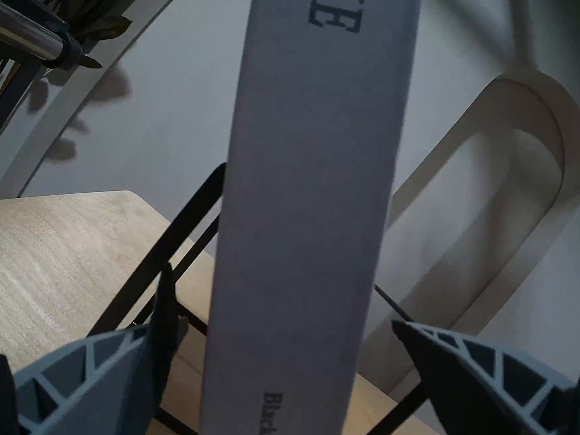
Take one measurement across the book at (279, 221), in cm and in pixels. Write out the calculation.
True span ≈ 3.6 cm
Edge pixels: (221, 212), (382, 238)
Span in pixels = √((382 − 221)² + (238 − 212)²) = 163 px
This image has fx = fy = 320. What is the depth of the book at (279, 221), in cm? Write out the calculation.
Depth = focal length × true span ÷ span in pixels = 320 × 3.6 ÷ 163 = 7.1 cm
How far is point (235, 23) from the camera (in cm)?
133.9
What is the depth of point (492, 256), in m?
1.616
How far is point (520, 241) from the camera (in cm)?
161.9
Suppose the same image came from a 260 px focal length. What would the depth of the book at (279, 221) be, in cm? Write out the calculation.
Depth = focal length × true span ÷ span in pixels = 260 × 3.6 ÷ 163 = 5.7 cm
